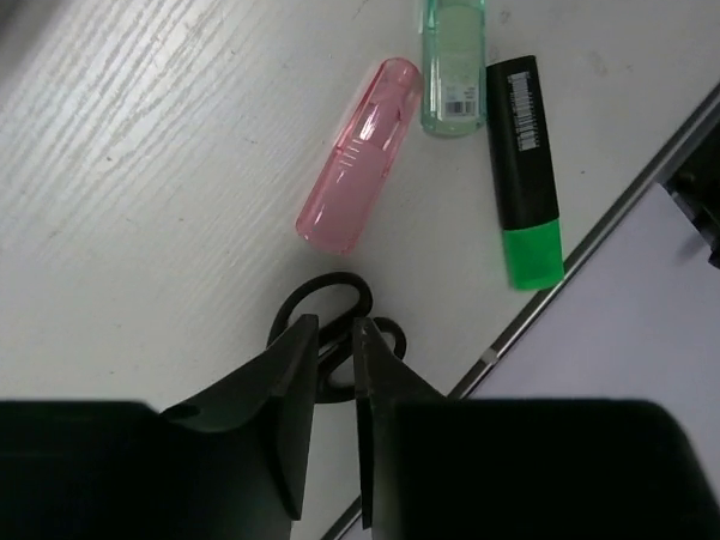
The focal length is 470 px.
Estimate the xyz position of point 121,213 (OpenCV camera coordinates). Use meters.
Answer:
(-0.098, -0.023, 0.190)

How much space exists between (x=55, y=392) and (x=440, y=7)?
0.231 metres

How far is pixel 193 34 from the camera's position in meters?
0.179

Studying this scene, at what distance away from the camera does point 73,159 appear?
181 millimetres

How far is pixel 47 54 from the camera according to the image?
0.170 meters

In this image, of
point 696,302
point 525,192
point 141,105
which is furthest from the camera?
point 696,302

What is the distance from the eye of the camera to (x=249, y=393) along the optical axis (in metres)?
0.084

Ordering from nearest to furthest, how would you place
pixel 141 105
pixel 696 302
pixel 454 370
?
pixel 141 105 < pixel 454 370 < pixel 696 302

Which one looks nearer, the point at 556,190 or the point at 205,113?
the point at 205,113

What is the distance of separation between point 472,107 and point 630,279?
13.7 centimetres

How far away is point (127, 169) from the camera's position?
0.186m

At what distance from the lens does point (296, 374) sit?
0.318ft

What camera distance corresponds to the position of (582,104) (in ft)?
0.732

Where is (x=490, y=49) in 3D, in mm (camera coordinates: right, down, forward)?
(57, -97, 206)

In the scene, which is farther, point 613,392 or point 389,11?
point 613,392

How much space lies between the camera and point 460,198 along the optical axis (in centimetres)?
22.2

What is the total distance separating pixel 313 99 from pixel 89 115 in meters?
0.087

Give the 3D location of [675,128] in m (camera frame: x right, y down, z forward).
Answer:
(0.159, -0.071, 0.239)

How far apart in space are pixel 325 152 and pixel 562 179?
0.118m

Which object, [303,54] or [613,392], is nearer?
[303,54]

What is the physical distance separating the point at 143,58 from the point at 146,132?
27 millimetres

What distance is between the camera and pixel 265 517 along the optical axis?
0.230ft

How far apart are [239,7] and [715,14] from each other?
0.728ft
